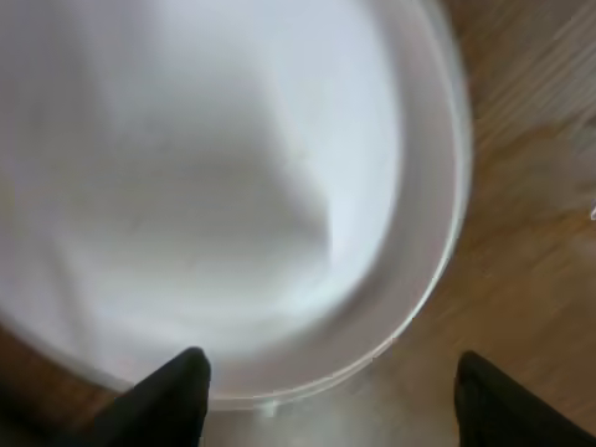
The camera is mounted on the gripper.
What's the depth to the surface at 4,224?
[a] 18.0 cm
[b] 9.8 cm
[a] 18.0 cm
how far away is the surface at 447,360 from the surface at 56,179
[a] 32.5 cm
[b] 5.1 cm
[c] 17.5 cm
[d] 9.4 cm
[c] 17.5 cm
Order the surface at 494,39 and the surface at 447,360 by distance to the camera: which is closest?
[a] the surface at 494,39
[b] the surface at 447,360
[a] the surface at 494,39
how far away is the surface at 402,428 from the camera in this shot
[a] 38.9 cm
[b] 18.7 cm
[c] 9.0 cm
[b] 18.7 cm
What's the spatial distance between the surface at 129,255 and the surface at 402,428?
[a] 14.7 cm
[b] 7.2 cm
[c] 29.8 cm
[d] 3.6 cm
[a] 14.7 cm
